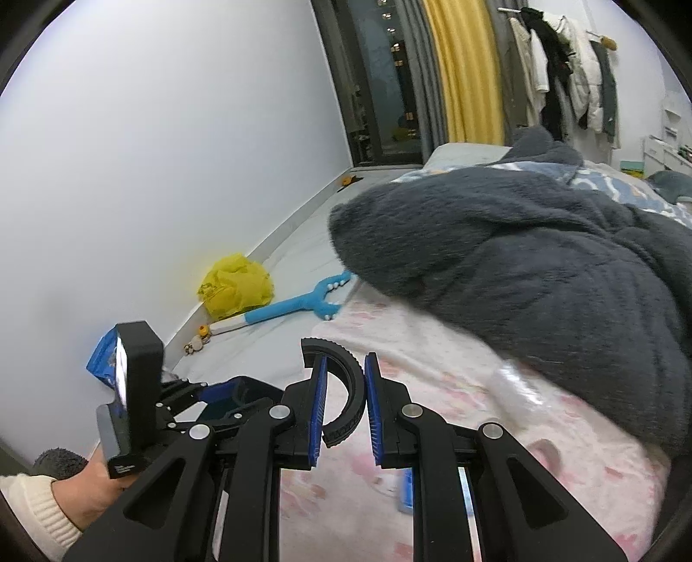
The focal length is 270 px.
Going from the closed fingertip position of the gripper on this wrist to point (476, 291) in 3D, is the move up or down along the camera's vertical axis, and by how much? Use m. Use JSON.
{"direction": "up", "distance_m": 0.037}

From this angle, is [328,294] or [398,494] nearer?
[398,494]

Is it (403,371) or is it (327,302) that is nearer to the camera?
(403,371)

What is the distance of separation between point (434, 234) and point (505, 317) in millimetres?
110

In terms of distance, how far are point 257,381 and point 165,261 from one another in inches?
29.41

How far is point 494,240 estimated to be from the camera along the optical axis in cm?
24.9

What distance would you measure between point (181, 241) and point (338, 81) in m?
1.891

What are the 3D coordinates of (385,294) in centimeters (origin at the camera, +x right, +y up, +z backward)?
(5.0, -0.3, -33.5)

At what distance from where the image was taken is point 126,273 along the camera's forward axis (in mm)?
731

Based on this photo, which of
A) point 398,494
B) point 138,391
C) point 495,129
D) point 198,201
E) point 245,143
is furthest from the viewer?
point 495,129

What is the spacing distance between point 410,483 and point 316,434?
138 mm

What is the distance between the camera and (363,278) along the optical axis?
0.333 meters

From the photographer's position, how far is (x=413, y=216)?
0.826ft

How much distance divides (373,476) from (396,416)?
0.146 metres

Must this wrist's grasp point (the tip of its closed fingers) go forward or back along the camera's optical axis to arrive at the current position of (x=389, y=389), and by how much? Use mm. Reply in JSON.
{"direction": "back", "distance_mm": 36}

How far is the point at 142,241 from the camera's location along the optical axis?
77.6 centimetres

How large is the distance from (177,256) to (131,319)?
1.068 ft

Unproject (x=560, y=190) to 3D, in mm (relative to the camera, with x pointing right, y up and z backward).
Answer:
(336, 158, -292)

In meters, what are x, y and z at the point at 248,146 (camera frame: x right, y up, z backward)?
(-0.503, 0.756, -1.169)

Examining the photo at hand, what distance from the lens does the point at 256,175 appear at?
49.74 inches

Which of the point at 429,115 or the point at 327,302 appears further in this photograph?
the point at 429,115

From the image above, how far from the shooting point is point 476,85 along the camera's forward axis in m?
1.191

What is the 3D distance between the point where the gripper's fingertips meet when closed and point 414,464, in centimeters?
7.1

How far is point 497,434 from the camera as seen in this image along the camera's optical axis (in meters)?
0.062

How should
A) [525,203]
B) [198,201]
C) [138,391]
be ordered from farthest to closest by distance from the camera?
[198,201], [525,203], [138,391]

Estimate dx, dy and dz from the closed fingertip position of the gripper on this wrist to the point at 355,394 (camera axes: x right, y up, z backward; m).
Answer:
(0.003, -0.005, 0.028)

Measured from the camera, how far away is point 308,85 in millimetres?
1481
